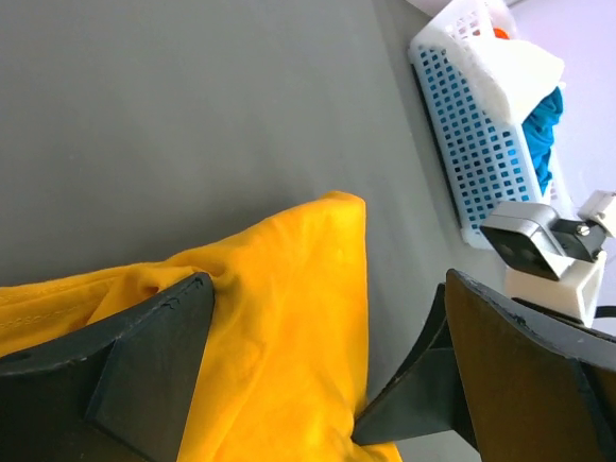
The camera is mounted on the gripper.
<question>What's the depth of pixel column 353, row 459 in this frame?
Options: 16.2 in | 8.5 in | 4.4 in | 31.0 in</question>
<answer>8.5 in</answer>
<question>For this photo, is pixel column 5, row 228 or pixel column 285, row 395 closer to the camera?
Options: pixel column 285, row 395 | pixel column 5, row 228</question>
<answer>pixel column 5, row 228</answer>
<question>What's the distance between pixel column 163, row 244 and pixel column 353, row 459?
Options: 16.2 in | 3.4 in | 5.8 in | 9.7 in</question>
<answer>5.8 in</answer>
<question>If you stretched a string from pixel column 471, row 361 straight to pixel column 285, row 395, how long would it be?
Options: 14.5 in | 6.0 in | 9.3 in | 3.8 in</question>
<answer>3.8 in</answer>
